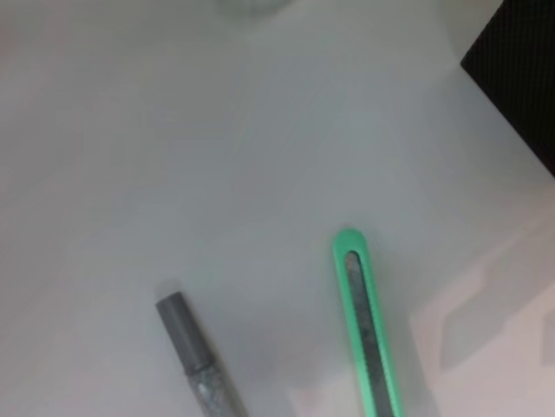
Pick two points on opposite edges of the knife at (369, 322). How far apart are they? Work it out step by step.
Real size ≈ 1.5 cm
Opposite edges: (348, 327), (383, 320)
Size in pixels = √((383 − 348)² + (327 − 320)²) = 36 px
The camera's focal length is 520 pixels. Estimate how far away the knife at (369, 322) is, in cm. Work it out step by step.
Distance = focal length × real size ÷ size in pixels = 520 × 1.5 ÷ 36 = 21.7 cm
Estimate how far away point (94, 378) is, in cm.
22.1
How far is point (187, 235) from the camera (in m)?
0.232
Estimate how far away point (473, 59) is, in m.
0.232
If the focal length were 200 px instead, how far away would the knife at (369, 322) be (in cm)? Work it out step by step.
Distance = focal length × real size ÷ size in pixels = 200 × 1.5 ÷ 36 = 8.3 cm
